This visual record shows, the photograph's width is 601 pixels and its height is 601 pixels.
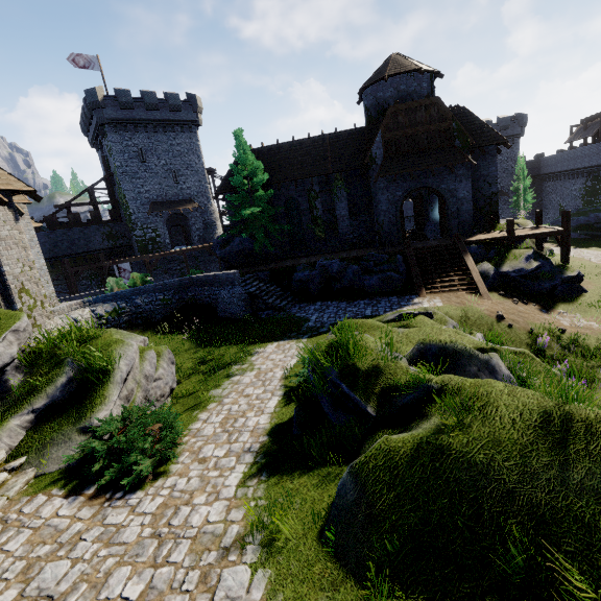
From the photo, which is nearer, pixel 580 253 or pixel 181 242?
pixel 580 253

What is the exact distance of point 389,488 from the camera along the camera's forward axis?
468 cm

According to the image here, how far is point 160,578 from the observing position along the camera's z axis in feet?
15.4

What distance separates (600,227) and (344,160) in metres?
31.3

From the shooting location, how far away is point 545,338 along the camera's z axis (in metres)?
13.3

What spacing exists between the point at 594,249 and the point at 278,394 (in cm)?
3526

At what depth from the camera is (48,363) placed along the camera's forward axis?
27.9ft

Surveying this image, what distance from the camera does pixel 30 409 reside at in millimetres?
7699

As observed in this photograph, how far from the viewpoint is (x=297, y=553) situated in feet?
15.4

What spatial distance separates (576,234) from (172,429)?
45531 mm

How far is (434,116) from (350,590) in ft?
78.9

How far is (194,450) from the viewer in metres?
7.53

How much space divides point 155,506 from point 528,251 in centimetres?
2064

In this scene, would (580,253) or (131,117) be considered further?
(131,117)

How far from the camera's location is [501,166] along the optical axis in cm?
5129

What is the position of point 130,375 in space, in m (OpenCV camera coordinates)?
(-4.51, 1.97, 9.11)

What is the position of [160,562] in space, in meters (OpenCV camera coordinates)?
(-1.98, 3.70, 4.93)

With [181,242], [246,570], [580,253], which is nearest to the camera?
[246,570]

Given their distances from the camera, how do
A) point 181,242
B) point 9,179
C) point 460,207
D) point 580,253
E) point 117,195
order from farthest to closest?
point 181,242
point 117,195
point 580,253
point 460,207
point 9,179

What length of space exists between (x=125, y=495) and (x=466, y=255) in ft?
62.3

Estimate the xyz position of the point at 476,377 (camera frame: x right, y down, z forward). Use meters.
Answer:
(4.30, 1.86, 8.12)

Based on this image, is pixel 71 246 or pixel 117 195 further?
pixel 117 195

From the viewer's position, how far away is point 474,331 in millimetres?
13045
